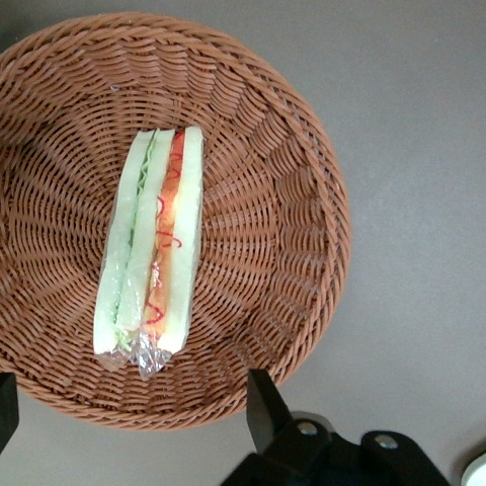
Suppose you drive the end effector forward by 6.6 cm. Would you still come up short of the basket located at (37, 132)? yes
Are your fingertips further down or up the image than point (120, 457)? up
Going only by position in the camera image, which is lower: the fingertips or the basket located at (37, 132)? the fingertips
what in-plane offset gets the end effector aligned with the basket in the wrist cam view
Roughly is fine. left: 10 cm; up: 12 cm
